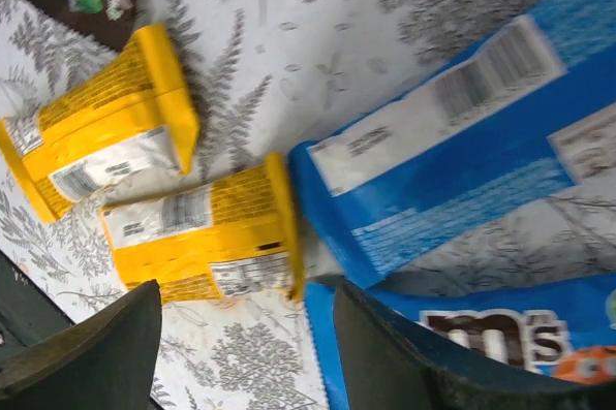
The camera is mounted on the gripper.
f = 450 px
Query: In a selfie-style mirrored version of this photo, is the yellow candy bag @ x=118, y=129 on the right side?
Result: yes
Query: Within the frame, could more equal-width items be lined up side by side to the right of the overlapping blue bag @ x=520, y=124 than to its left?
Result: no
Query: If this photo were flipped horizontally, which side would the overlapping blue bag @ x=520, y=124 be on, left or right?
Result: left
